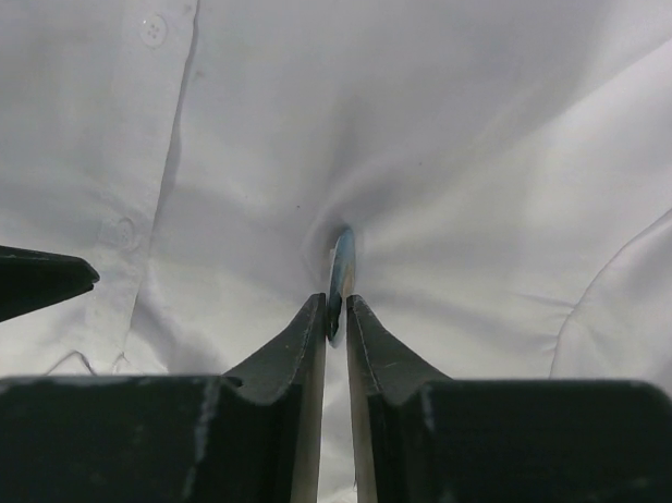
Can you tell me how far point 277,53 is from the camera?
0.513ft

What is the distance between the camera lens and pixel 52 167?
176 mm

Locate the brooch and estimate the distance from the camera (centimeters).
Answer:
(341, 278), 14.9 centimeters

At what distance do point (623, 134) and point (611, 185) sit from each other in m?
0.02

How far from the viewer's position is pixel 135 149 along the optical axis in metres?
0.17

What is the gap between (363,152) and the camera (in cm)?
16.0

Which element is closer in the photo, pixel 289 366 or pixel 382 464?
pixel 382 464

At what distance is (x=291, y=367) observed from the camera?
85 millimetres

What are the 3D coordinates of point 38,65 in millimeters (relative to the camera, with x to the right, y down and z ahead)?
(-116, -72, 166)

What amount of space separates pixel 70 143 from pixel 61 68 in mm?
28

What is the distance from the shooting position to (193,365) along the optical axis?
187 millimetres

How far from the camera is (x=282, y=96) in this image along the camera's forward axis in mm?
160

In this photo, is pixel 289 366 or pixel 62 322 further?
pixel 62 322

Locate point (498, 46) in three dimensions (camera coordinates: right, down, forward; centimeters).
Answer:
(5.4, -6.9, 14.2)

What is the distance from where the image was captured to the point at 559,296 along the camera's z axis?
0.521 ft

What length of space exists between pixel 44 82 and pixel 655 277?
9.67 inches

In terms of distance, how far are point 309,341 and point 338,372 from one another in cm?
8.3
